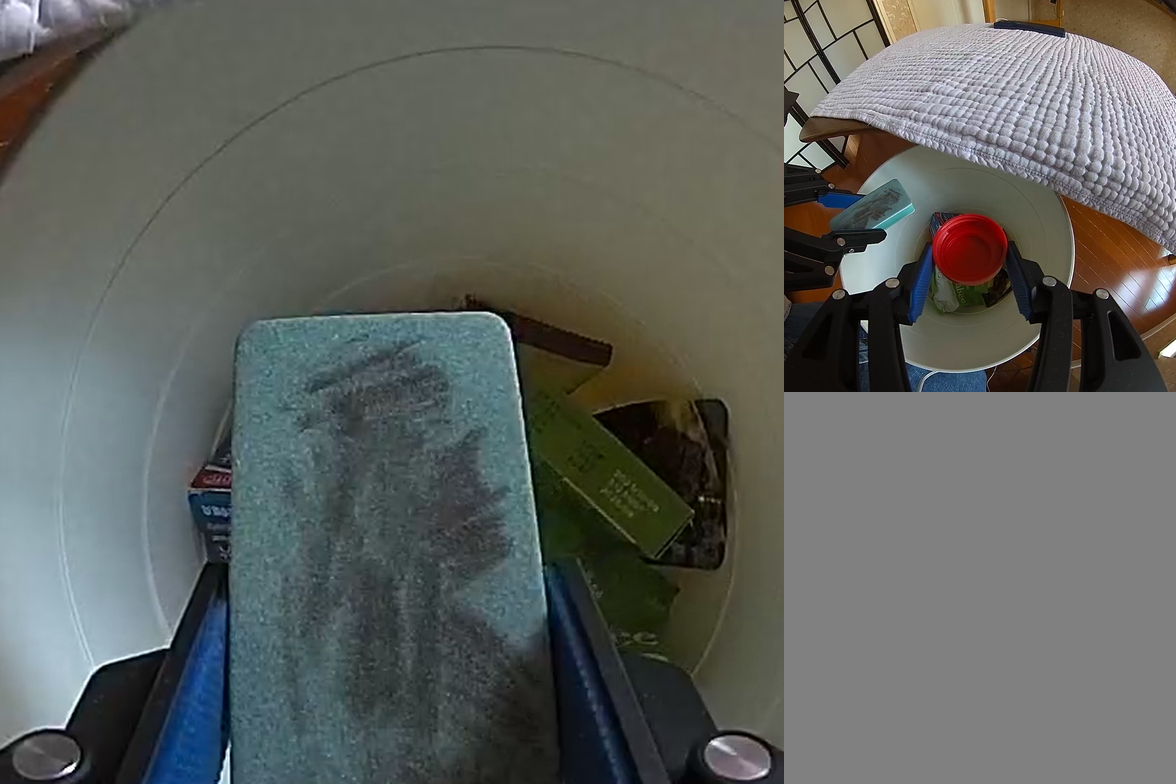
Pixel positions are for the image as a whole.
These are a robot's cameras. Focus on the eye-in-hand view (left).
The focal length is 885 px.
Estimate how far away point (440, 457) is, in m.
0.114
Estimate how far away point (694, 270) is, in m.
0.294
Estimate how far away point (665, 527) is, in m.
0.295
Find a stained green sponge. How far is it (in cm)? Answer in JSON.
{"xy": [392, 639], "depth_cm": 10.1}
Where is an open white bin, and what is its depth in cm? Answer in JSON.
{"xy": [50, 367], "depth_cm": 17.9}
